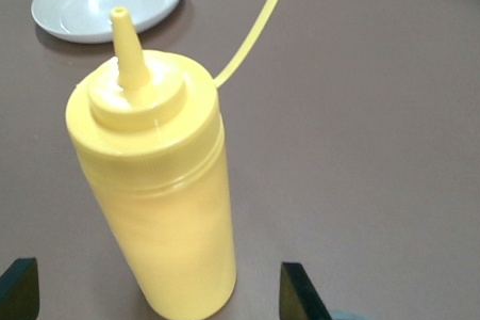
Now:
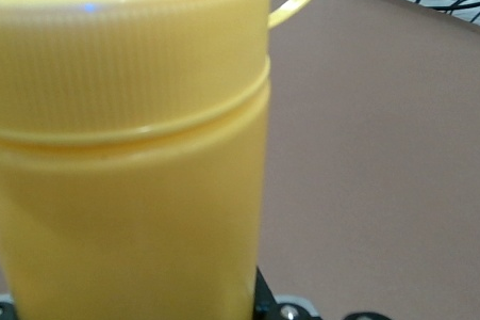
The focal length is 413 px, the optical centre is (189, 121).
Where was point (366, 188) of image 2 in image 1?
[297, 108]
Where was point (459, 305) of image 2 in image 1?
[350, 178]
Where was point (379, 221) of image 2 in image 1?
[305, 131]
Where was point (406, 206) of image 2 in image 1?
[323, 118]
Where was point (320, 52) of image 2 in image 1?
out of view
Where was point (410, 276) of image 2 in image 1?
[323, 166]
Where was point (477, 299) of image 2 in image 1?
[360, 173]
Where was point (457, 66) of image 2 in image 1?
out of view
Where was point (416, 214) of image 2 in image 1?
[329, 123]
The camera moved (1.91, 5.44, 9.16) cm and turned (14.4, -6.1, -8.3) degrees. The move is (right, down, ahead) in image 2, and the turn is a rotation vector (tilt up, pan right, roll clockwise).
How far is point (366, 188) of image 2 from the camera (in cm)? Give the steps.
Match in image 1: (297, 108)
Lens distortion: small
With the camera's turn undone = (297, 108) rotated by (-14.4, 6.1, 8.3) degrees = (343, 235)
Parallax in y = 235 - 188 = 47 px
Pixels from centre = 235 - 121 = 114 px
Depth = (focal length * move down - pixels from centre * move ahead) / parallax = (413 * 5.44 - 114 * 9.16) / 47 = (2246.72 - 1044.24) / 47 = 1202.48 / 47 = 25.6 cm
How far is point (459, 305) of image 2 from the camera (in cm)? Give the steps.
Match in image 1: (350, 178)
Lens distortion: small
With the camera's turn undone = (350, 178) rotated by (-14.4, 6.1, 8.3) degrees = (399, 326)
Parallax in x = 399 - 459 = -60 px
Pixels from centre = 399 - 189 = 210 px
Depth = (focal length * move right - pixels from centre * move ahead) / parallax = (413 * 1.91 - 210 * 9.16) / (-60) = (788.83 - 1923.6) / (-60) = -1134.77 / (-60) = 18.9 cm
